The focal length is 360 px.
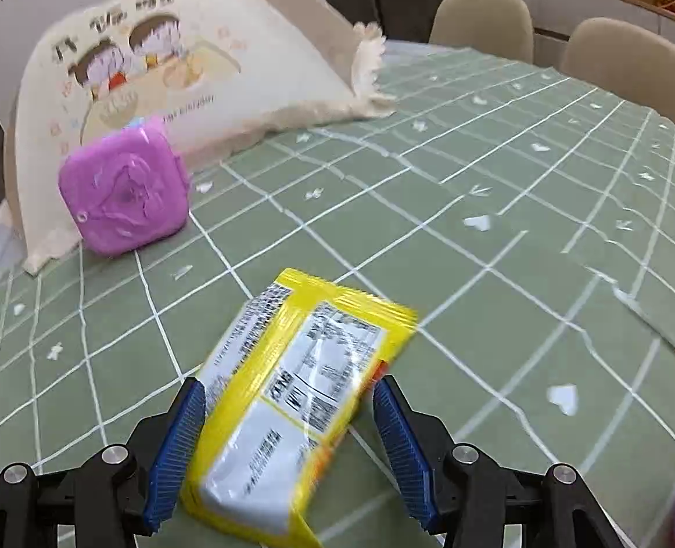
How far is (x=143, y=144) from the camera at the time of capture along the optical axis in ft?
0.62

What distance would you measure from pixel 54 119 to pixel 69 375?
0.26 meters

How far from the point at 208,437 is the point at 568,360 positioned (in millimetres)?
145

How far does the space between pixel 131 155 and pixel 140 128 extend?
20mm

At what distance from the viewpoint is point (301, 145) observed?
0.978ft

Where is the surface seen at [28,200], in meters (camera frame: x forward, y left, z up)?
(0.249, 0.297, 0.079)

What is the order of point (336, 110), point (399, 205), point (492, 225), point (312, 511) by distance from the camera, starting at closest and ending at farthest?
point (312, 511) → point (492, 225) → point (399, 205) → point (336, 110)

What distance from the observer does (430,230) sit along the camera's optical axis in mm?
195

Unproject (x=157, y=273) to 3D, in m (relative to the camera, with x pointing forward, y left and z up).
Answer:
(0.207, 0.113, 0.001)

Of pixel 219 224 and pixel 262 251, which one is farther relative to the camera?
pixel 219 224

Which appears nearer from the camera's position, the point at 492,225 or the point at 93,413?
the point at 93,413

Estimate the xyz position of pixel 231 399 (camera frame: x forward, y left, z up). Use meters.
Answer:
(0.114, 0.036, -0.043)

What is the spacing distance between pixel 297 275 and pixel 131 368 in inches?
3.87

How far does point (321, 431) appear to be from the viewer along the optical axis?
0.11 meters

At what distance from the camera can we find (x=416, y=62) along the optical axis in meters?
0.47

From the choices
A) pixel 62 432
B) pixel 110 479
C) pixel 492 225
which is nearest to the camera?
pixel 110 479

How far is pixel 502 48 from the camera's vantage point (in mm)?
813

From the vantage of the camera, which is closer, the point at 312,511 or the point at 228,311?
the point at 312,511

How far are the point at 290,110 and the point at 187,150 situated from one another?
0.333 feet

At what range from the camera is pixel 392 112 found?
0.33m

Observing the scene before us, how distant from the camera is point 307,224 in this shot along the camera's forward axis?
0.706 feet

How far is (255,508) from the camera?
0.289 ft

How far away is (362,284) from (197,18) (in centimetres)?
31.3
